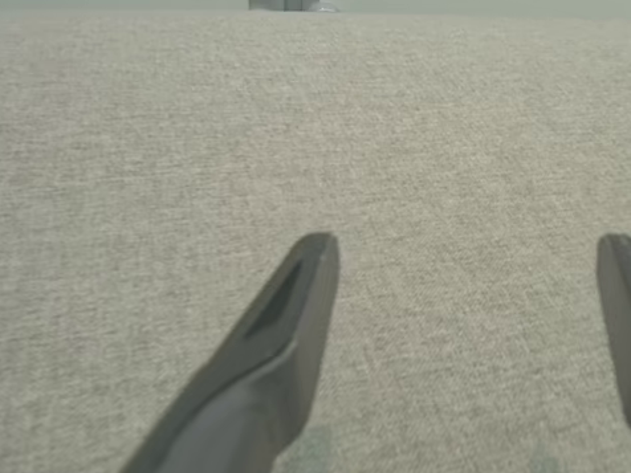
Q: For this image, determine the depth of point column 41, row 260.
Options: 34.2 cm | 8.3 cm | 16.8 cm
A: 16.8 cm
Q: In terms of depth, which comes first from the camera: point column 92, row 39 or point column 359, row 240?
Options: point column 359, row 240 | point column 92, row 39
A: point column 359, row 240
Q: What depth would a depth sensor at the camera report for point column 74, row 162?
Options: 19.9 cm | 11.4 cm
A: 19.9 cm
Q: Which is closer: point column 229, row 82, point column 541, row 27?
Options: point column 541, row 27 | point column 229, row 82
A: point column 229, row 82
